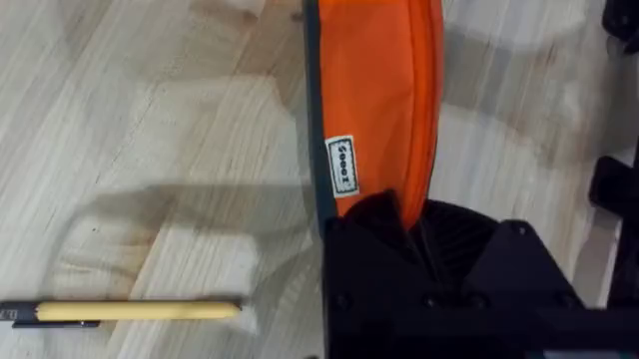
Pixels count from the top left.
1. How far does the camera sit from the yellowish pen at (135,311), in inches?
9
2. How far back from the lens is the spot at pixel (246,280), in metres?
0.25
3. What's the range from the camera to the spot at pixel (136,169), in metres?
0.24
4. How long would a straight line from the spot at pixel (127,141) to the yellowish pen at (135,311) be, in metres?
0.11
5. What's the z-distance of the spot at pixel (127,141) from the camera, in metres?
0.24
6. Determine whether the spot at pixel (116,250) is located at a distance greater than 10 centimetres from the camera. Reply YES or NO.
YES
